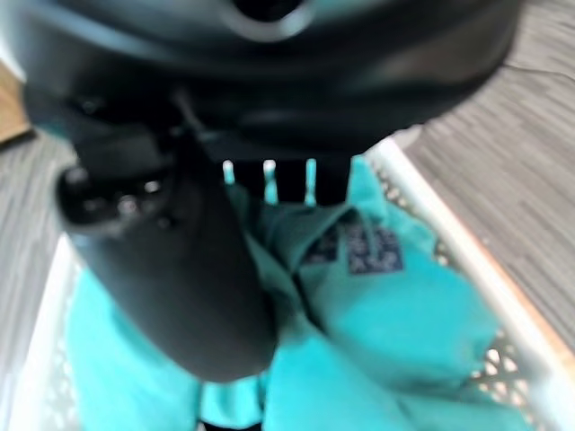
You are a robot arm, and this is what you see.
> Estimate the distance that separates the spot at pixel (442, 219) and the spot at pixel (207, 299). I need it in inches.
6.0 inches.
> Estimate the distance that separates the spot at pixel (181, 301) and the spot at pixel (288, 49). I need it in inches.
2.0 inches.
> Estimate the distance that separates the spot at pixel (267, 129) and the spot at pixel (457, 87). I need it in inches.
1.6 inches.
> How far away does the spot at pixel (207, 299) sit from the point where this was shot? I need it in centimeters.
5.6 centimeters.
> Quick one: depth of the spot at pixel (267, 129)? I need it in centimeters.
6.0 centimeters.
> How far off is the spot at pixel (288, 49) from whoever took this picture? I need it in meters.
0.047 meters.
